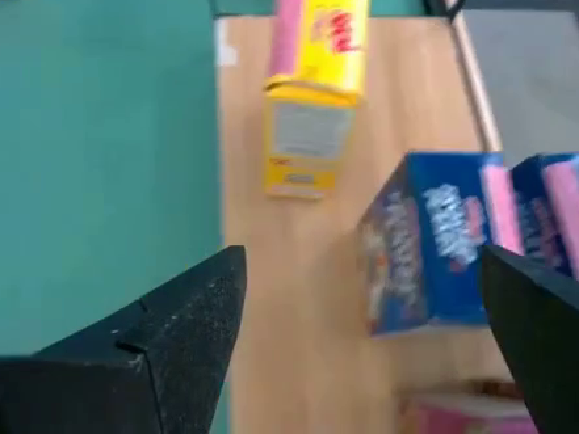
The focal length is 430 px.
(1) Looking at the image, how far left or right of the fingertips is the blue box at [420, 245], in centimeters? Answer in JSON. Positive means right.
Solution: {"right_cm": 2.7}
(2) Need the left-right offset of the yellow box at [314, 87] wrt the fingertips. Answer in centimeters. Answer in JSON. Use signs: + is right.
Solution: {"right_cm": -1.9}
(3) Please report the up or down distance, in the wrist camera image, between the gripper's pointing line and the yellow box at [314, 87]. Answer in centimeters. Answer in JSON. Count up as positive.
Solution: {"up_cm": 3.6}
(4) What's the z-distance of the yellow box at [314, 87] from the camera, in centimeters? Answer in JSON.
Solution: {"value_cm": 18.9}
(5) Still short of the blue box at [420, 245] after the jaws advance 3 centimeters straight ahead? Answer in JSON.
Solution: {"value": true}
